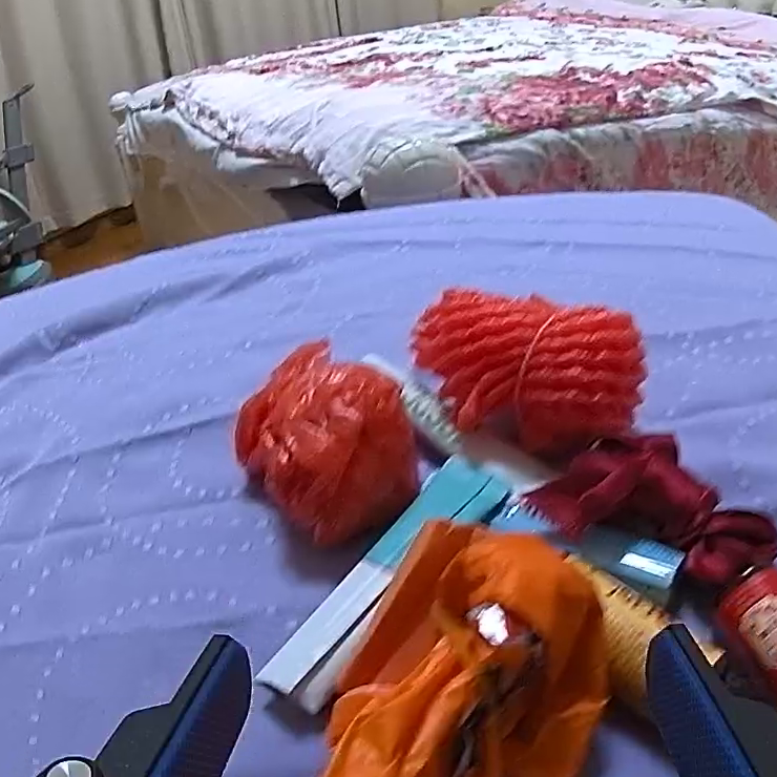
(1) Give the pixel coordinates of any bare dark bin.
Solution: I don't see the bare dark bin anywhere in the frame.
(2) At which pixel can you see a crumpled orange bag, and how far away, in mm?
Solution: (470, 719), 114 millimetres
(3) Locate any orange-red bag ball with one point.
Solution: (329, 446)
